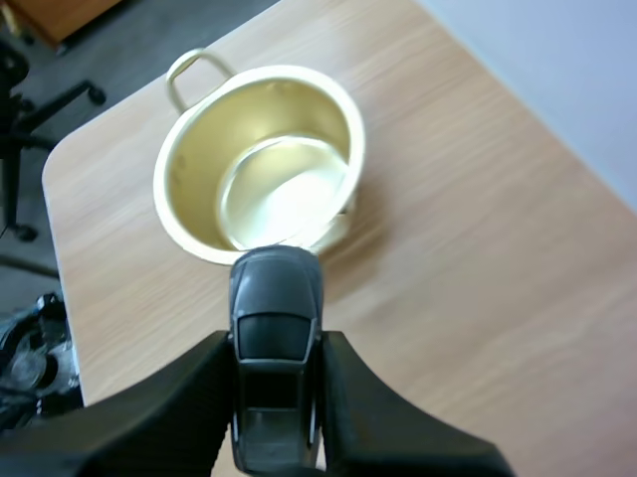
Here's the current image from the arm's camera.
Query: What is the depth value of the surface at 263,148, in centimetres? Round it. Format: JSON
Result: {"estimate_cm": 36}
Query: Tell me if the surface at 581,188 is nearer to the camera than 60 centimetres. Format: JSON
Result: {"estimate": true}
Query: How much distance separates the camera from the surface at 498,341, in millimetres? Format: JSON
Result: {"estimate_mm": 263}
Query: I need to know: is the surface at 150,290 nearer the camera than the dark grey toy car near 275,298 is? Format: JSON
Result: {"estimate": false}
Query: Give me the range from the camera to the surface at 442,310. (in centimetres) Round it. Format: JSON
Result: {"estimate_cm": 28}
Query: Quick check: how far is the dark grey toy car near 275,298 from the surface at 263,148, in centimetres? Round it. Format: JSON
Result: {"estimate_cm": 28}
